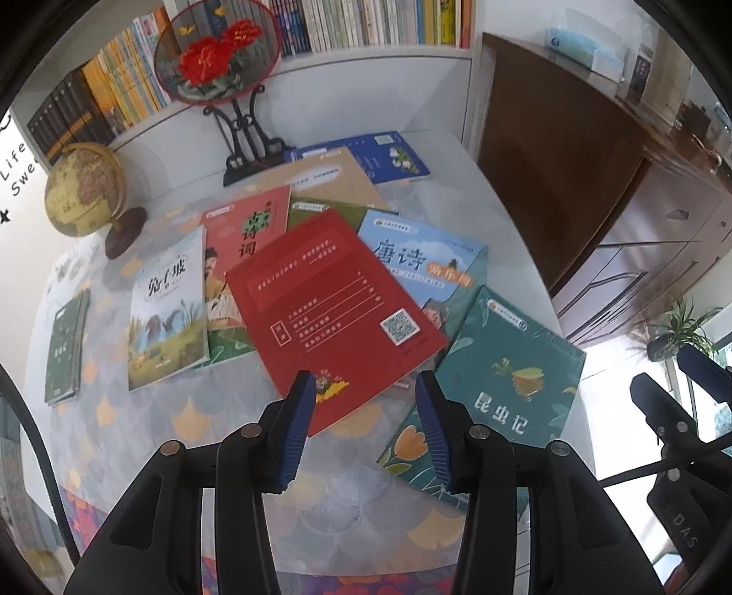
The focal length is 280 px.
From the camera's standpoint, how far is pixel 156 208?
0.47m

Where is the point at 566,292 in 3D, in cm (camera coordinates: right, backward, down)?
(33.4, -37.4, -2.1)

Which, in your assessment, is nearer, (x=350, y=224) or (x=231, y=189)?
(x=350, y=224)

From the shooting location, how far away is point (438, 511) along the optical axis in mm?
205

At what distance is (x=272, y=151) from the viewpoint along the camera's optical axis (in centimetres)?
45.3

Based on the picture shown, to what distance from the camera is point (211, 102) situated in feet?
1.05

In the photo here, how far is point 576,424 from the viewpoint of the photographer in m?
0.23

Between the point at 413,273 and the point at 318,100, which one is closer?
the point at 413,273

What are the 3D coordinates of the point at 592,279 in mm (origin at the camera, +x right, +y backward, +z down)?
(377, -347, -42)

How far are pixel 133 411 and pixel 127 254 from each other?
328 millimetres

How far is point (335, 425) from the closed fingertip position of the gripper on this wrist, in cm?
14.9

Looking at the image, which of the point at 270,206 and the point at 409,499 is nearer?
the point at 409,499

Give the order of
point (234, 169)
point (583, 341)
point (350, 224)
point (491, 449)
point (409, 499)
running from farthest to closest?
point (583, 341) → point (234, 169) → point (350, 224) → point (409, 499) → point (491, 449)

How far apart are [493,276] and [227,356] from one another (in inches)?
13.04

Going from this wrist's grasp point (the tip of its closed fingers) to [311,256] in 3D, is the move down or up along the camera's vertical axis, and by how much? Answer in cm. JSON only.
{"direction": "up", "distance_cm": 9.1}

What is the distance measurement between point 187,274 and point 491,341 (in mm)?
398

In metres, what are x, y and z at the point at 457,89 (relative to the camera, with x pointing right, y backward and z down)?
(0.180, -0.398, -0.413)

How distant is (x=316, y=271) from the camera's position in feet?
1.02

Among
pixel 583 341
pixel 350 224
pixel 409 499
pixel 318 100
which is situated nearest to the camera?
pixel 409 499

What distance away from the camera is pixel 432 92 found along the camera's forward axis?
40.6 cm

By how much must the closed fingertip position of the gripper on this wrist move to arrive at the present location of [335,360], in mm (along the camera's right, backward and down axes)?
(-26, -136, 19)

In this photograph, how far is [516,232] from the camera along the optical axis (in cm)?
35.1

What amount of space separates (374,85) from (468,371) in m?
0.48

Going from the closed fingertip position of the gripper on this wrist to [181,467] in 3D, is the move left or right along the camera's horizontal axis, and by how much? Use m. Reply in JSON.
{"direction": "left", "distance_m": 0.049}

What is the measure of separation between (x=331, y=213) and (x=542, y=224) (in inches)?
12.80

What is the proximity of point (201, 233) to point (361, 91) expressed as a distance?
1.201 feet

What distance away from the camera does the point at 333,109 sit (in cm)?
42.2
